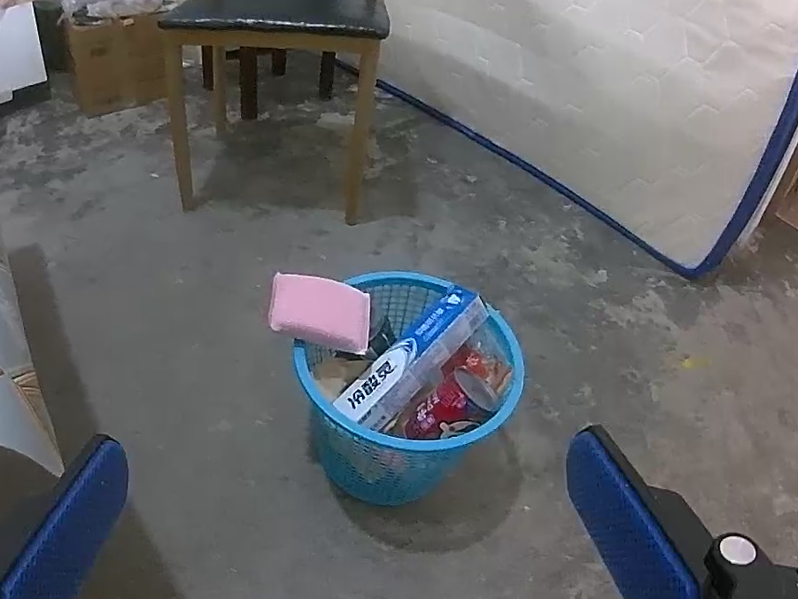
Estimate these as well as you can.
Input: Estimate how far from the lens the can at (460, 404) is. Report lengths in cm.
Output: Roughly 53.0 centimeters.
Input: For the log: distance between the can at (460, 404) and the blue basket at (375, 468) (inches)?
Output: Approximately 4.7 inches.
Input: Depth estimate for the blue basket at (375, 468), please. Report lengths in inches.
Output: Roughly 22.3 inches.
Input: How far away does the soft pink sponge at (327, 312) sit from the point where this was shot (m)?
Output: It's 0.581 meters away.
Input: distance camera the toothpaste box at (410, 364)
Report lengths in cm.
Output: Roughly 57.8 centimeters from the viewpoint.
